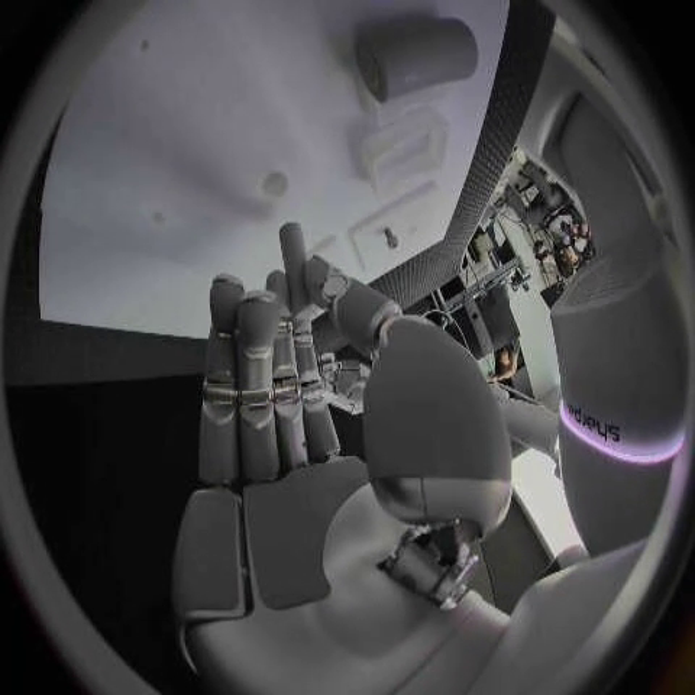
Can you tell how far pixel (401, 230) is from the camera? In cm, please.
About 23.6 centimeters.
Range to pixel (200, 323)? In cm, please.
It's roughly 20.2 centimeters from the lens.
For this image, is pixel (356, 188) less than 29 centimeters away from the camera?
yep
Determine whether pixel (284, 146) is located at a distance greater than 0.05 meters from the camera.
yep
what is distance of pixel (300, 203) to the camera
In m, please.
That's 0.138 meters.
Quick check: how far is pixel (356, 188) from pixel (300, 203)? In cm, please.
Roughly 5.1 centimeters.
